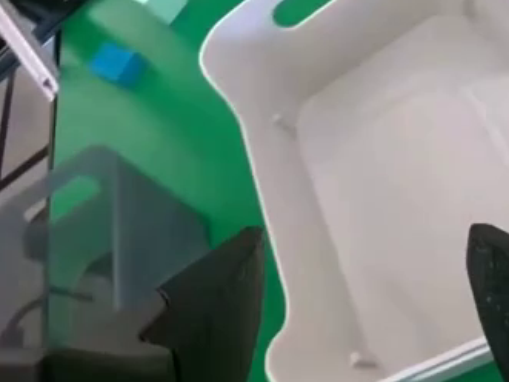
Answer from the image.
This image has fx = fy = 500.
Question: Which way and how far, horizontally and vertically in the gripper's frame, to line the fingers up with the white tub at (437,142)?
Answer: right 50mm, down 24mm

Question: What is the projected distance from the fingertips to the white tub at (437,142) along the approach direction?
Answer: roughly 141mm

